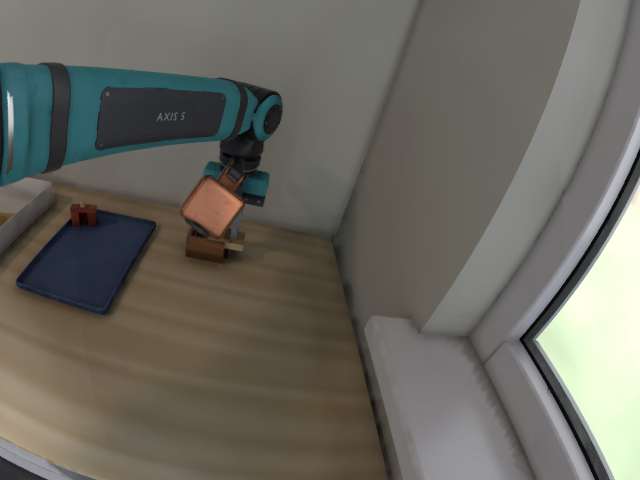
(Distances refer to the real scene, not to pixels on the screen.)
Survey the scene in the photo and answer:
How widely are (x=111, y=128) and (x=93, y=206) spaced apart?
0.399 metres

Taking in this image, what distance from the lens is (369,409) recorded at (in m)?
0.392

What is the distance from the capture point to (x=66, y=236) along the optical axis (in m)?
0.462

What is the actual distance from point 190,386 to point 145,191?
1.651ft

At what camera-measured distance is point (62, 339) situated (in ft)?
1.023

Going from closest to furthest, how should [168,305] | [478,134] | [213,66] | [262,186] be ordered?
[478,134] < [168,305] < [262,186] < [213,66]

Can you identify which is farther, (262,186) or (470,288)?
(262,186)

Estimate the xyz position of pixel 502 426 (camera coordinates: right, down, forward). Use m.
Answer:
(0.204, 0.208, 0.261)

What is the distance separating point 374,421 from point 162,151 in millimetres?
661

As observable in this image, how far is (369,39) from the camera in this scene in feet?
1.745

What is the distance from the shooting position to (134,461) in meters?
0.234

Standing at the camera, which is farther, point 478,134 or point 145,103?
point 478,134

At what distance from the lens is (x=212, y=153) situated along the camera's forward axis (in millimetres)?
632

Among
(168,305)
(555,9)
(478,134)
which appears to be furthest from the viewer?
(168,305)

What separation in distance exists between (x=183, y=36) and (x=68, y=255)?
18.55 inches

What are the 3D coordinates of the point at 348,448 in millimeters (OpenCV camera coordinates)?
(36, 265, 332)

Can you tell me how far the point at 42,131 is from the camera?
0.481 feet

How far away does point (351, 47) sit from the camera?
0.539 m

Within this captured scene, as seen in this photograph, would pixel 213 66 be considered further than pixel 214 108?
Yes

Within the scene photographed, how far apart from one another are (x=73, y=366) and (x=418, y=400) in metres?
0.420

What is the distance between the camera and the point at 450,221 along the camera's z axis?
34.5cm

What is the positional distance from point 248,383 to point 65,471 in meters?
0.446

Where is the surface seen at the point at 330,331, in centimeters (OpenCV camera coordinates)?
(1.8, 15.3, 50.3)
